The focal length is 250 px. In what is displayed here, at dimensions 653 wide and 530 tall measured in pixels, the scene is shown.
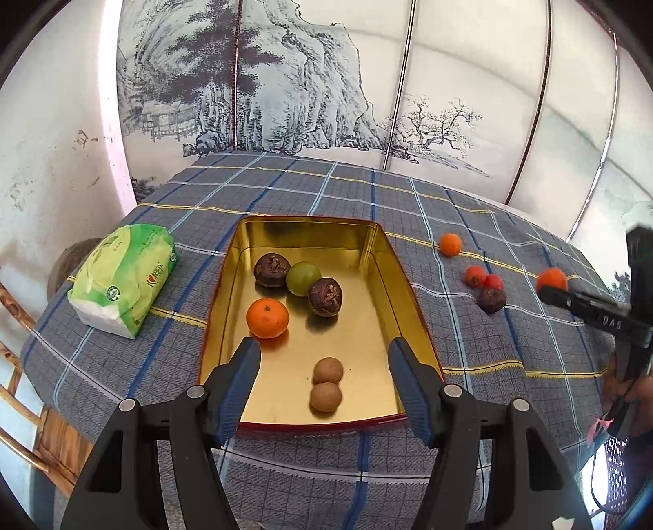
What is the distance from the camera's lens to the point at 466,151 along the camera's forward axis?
0.657 m

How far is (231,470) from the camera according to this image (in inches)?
5.33

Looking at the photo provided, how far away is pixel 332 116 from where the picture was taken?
0.645 metres

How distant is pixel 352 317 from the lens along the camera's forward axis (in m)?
0.261

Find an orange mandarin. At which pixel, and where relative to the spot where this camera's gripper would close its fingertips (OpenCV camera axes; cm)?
(267,318), offset (-4.9, 0.1, 8.0)

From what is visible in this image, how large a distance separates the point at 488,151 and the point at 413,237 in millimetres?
597

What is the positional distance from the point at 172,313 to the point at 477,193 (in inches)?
36.80

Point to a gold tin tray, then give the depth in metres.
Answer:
(380,261), 0.299 metres

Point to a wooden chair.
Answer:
(63, 443)

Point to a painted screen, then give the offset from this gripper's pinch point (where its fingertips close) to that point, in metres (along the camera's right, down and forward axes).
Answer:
[327,82], offset (0.006, -0.598, 0.436)

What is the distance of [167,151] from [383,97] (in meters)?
0.744

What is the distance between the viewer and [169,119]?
601 mm

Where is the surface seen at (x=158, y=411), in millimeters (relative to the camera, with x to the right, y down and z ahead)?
(-56, 46, 62)

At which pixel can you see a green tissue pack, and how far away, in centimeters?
(123, 277), 19.5 centimeters

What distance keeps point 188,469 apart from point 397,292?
24.0 cm

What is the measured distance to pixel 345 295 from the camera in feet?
0.926

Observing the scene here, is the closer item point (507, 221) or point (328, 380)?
point (328, 380)

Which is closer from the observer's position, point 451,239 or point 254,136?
point 451,239

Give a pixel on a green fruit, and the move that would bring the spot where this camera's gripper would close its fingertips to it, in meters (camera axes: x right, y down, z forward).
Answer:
[303, 278], offset (-0.021, -0.033, 0.121)

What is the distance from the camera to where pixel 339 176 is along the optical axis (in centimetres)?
55.4

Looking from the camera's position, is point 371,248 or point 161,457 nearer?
point 161,457

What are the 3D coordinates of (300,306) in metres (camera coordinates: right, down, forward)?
(-0.026, 0.031, 0.263)

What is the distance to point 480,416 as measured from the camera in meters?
0.061
